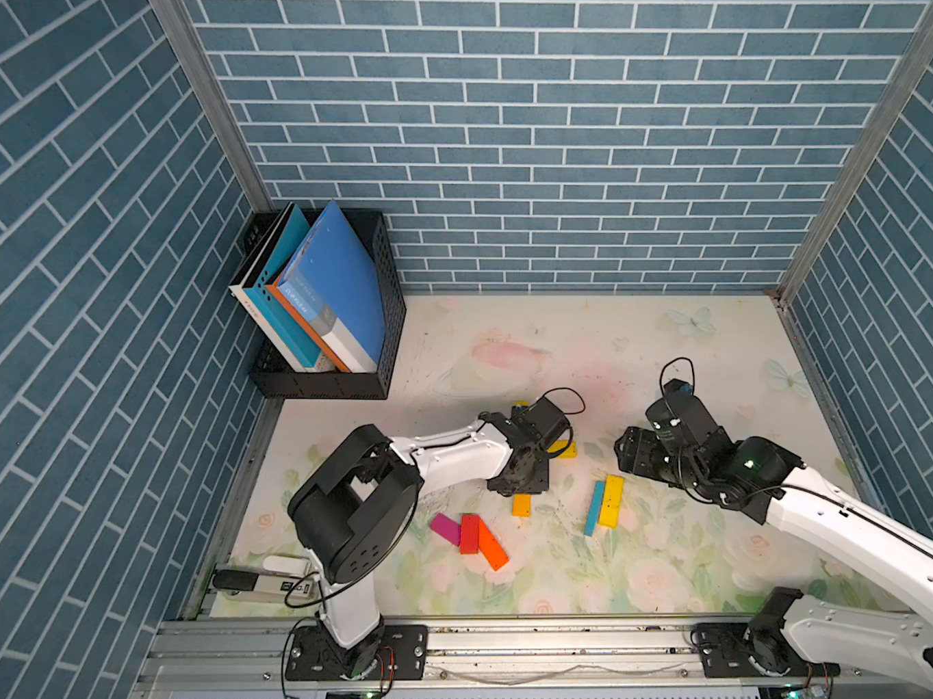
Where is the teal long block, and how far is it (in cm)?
(597, 499), 87.7 cm
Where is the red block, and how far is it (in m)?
(470, 537), 0.843 m
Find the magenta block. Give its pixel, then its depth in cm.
(441, 525), 87.2 cm
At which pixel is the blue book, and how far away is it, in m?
(335, 275), 0.981 m
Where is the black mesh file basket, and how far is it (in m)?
(272, 371), 1.053 m
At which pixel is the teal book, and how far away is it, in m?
(251, 286), 0.815 m
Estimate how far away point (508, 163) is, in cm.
100.6
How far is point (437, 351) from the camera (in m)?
1.127
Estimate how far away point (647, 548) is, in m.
0.857
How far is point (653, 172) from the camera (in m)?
1.017
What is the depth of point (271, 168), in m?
1.008
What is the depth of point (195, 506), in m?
0.856
